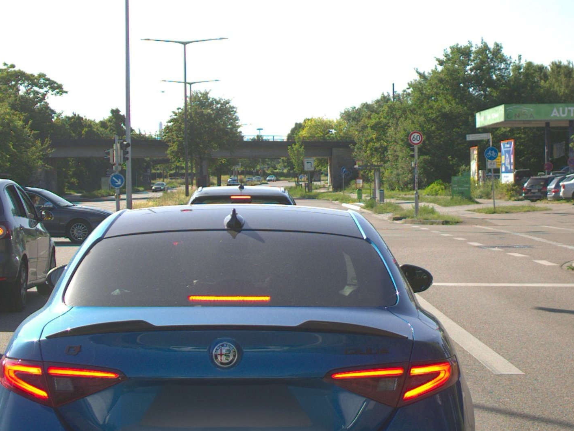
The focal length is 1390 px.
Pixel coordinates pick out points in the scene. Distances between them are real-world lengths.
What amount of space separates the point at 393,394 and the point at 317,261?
857mm

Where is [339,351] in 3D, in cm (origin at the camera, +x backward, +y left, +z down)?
(-458, -17, 44)

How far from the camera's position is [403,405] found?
4.64 metres

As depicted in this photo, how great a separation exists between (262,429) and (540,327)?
11102mm

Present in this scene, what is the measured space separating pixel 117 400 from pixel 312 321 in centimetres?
74

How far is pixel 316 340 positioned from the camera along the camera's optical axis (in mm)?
4620

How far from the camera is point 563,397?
33.5 feet

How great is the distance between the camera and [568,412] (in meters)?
9.40

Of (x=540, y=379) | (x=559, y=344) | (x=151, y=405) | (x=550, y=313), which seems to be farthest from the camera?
(x=550, y=313)

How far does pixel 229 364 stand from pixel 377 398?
532mm

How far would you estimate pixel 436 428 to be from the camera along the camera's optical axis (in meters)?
4.71

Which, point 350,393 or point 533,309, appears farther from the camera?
point 533,309

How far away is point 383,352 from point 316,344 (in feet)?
0.81

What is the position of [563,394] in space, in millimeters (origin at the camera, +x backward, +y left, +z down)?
(-10303, -2041, 1312)

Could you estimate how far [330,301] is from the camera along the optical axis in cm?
512

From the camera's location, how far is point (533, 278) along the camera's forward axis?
886 inches

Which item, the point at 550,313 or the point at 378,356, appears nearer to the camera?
the point at 378,356

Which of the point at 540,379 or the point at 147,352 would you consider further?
the point at 540,379

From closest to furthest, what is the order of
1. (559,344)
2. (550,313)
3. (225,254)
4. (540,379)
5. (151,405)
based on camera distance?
(151,405)
(225,254)
(540,379)
(559,344)
(550,313)

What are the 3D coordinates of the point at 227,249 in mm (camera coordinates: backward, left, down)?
(-4994, 216, 122)

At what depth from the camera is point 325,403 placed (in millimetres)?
4660

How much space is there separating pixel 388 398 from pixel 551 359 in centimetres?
805

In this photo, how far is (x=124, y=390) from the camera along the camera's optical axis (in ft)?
15.2
